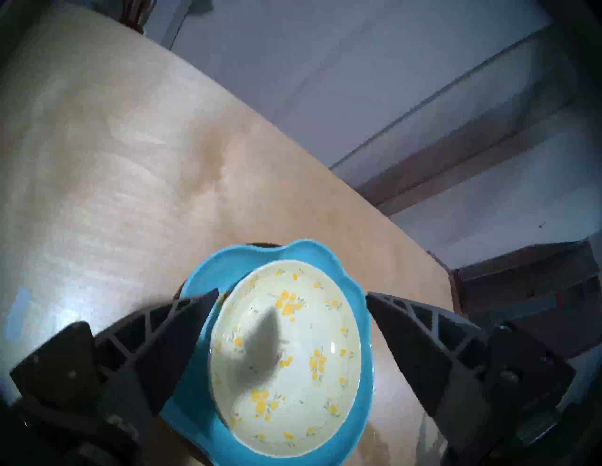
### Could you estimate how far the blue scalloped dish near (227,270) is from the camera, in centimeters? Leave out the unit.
19.2

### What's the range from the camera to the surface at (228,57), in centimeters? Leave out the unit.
124.3

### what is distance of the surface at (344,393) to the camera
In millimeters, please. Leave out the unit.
207

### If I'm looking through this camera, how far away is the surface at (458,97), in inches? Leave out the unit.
49.9

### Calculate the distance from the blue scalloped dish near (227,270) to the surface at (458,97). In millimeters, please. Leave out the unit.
1769

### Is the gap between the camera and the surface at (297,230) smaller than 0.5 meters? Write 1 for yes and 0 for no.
1

